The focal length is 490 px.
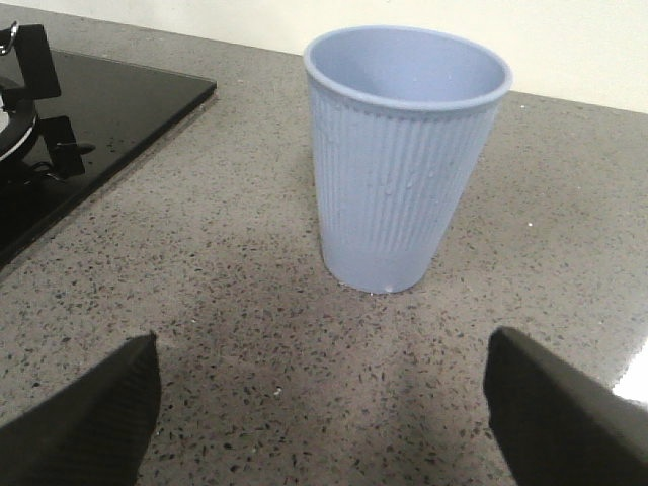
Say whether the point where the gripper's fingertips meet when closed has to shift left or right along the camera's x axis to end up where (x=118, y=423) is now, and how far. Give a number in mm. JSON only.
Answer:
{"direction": "left", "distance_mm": 39}

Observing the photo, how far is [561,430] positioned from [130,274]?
0.693 feet

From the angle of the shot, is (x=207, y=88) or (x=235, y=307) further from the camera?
(x=207, y=88)

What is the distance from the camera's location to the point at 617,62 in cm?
41.5

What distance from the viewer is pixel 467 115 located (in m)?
0.170

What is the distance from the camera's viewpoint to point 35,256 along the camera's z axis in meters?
0.252

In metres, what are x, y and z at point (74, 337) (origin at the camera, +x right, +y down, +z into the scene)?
(-0.109, 0.045, 0.215)

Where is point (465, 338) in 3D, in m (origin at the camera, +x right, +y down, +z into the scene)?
(0.062, 0.048, 0.226)

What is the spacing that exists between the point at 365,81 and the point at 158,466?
0.178 metres

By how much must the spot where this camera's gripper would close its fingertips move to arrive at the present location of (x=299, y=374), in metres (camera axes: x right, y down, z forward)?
(-0.013, 0.027, 0.089)

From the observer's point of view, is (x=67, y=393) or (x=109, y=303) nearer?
(x=67, y=393)

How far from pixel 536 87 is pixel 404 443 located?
0.368 metres

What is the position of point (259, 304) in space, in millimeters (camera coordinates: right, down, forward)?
(-32, 34, 235)

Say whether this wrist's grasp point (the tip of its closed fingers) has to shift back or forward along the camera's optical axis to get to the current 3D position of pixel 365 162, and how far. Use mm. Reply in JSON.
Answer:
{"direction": "forward", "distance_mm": 66}

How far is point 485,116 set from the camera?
0.177 meters

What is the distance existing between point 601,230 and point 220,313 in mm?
226

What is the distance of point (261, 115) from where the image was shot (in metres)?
0.387

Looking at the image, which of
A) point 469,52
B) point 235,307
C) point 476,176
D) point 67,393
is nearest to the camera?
point 67,393

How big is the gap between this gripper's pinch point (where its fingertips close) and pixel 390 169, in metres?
0.086

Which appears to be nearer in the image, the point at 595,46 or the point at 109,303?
the point at 109,303

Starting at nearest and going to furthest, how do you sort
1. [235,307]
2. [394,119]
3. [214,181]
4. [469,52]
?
[394,119], [469,52], [235,307], [214,181]

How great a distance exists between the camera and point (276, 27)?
486 mm

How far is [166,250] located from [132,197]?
0.181ft

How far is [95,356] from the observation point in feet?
0.682

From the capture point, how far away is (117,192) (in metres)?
0.297

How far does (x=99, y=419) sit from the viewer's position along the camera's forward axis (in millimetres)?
85

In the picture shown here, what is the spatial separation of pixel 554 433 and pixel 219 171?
27.0cm
